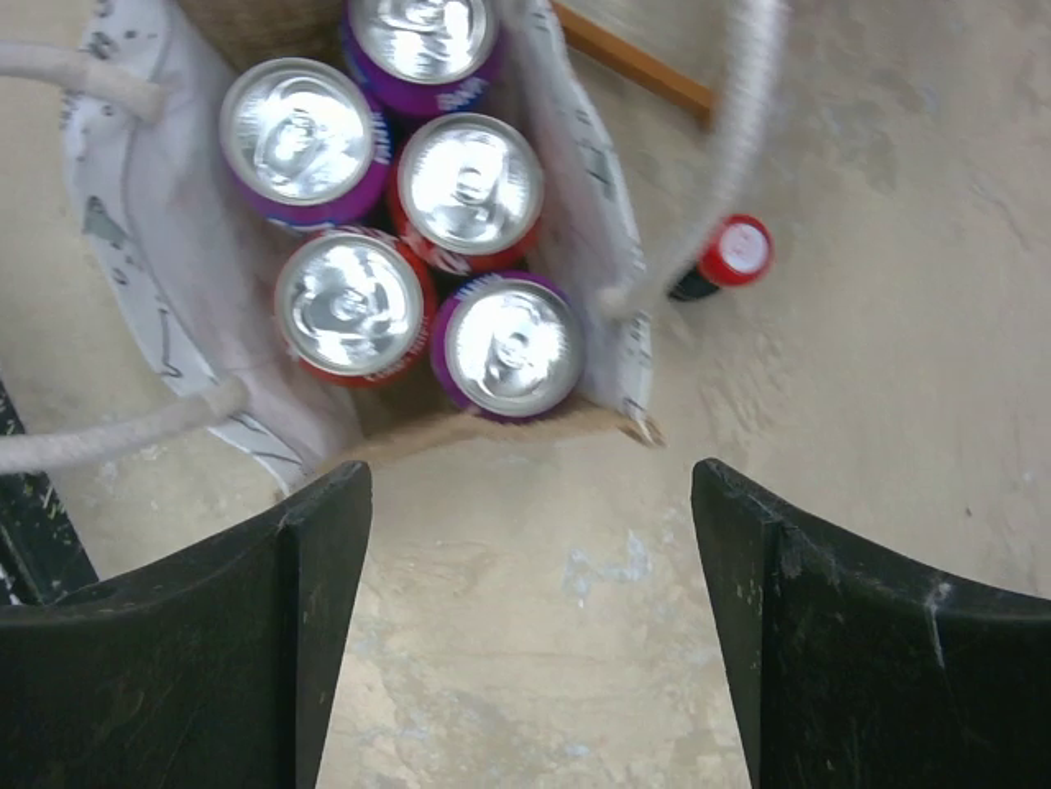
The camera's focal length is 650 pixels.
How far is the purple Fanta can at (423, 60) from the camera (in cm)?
25.3
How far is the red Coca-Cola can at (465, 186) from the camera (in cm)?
24.9
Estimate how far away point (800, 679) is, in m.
0.090
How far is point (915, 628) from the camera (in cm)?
6.3
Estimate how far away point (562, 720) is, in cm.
39.7
